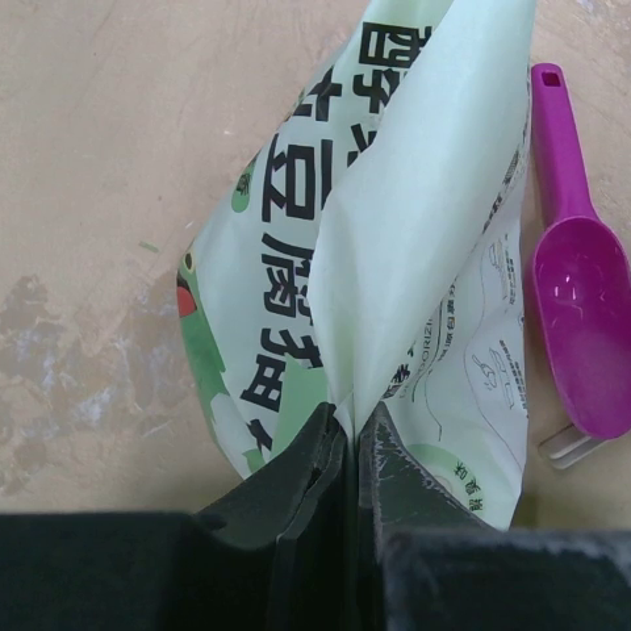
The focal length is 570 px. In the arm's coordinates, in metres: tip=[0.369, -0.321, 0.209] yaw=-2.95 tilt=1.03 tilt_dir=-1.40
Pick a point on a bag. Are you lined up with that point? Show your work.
Bag: pixel (351, 296)
Going straight down, the gripper lands at: (363, 425)
Gap right in the image ≈ -0.001 m
Gap up in the image ≈ 0.029 m
Image right, in the arm's axes = (cos(yaw), sin(yaw)) = (cos(-2.95), sin(-2.95)) = (-0.982, -0.190)
Image up, in the arm's axes = (-sin(yaw), cos(yaw)) = (0.190, -0.982)
Move = gap right × image right + gap up × image up = -0.001 × (-0.982, -0.190) + 0.029 × (0.190, -0.982) = (0.006, -0.028) m
Target = tip + move = (0.369, -0.321) + (0.006, -0.028) = (0.375, -0.349) m
Distance to move = √(0.006² + (-0.028)²) = 0.029 m
Lined up (within 0.02 m)? 0.029 ≥ 0.02, so no
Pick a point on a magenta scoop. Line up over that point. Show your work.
Magenta scoop: pixel (584, 295)
Going straight down, the gripper lands at: (363, 425)
Gap right in the image ≈ 0.130 m
Gap up in the image ≈ 0.076 m
Image right, in the arm's axes = (cos(yaw), sin(yaw)) = (cos(-2.95), sin(-2.95)) = (-0.982, -0.190)
Image up, in the arm's axes = (-sin(yaw), cos(yaw)) = (0.190, -0.982)
Move = gap right × image right + gap up × image up = 0.130 × (-0.982, -0.190) + 0.076 × (0.190, -0.982) = (-0.113, -0.099) m
Target = tip + move = (0.369, -0.321) + (-0.113, -0.099) = (0.256, -0.420) m
Distance to move = √((-0.113)² + (-0.099)²) = 0.150 m
Lined up already (within 0.02 m)? 0.150 ≥ 0.02, so no
